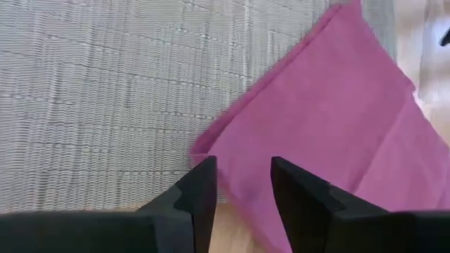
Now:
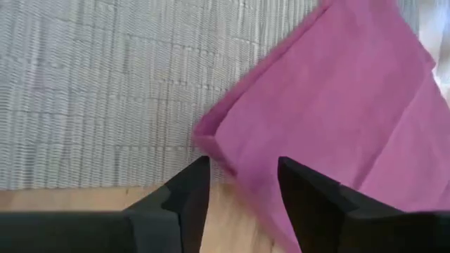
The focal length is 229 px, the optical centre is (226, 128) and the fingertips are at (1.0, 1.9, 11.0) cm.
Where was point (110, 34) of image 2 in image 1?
[115, 74]
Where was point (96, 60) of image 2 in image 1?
[103, 97]
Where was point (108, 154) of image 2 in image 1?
[111, 179]
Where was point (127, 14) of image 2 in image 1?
[130, 57]
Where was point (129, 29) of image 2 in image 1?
[131, 69]
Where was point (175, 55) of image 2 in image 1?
[171, 90]
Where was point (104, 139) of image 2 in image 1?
[108, 165]
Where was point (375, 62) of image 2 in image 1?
[357, 88]
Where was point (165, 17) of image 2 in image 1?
[162, 57]
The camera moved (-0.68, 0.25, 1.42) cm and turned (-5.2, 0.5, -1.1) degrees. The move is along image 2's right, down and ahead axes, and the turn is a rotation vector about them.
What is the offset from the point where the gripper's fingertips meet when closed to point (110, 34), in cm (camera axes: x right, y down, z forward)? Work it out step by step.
Match in image 1: (115, 74)
Lens distortion: small
With the camera's turn undone = (115, 74) rotated by (5.2, -0.5, 1.1) degrees = (111, 49)
Disparity in y = 49 − 34 = 15 px
Pixels from centre = 49 − 128 = -79 px
Depth = (focal length × move down − pixels from centre × move ahead) ÷ disparity = (229 × 0.25 − (-79) × 1.42) ÷ 15 = (57.25 − (-112.18)) ÷ 15 = 169.43 ÷ 15 = 11.3 cm
Right of the camera = (x − centre x) × depth ÷ focal length = (110 − 226) × 11.3 ÷ 229 = -5.7 cm
Down from the camera = (y − centre y) × depth ÷ focal length = (34 − 128) × 11.3 ÷ 229 = -4.6 cm
Offset = (right, down, depth) − fingertips = (-5.7, -4.6, 11.3) − (1.0, 1.9, 11.0) = (-6.7, -6.5, 0.3) cm
Between the fingers? no
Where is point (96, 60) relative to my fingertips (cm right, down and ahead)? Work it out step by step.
Match in image 1: (103, 97)
Lens distortion: small
With the camera's turn undone = (103, 97) rotated by (5.2, -0.5, 1.1) degrees = (99, 73)
Disparity in y = 73 − 60 = 13 px
Pixels from centre = 73 − 128 = -55 px
Depth = (focal length × move down − pixels from centre × move ahead) ÷ disparity = (229 × 0.25 − (-55) × 1.42) ÷ 13 = (57.25 − (-78.1)) ÷ 13 = 135.35 ÷ 13 = 10.4 cm
Right of the camera = (x − centre x) × depth ÷ focal length = (96 − 226) × 10.4 ÷ 229 = -5.9 cm
Down from the camera = (y − centre y) × depth ÷ focal length = (60 − 128) × 10.4 ÷ 229 = -3.1 cm
Offset = (right, down, depth) − fingertips = (-5.9, -3.1, 10.4) − (1.0, 1.9, 11.0) = (-6.9, -5.0, -0.6) cm
Between the fingers? no
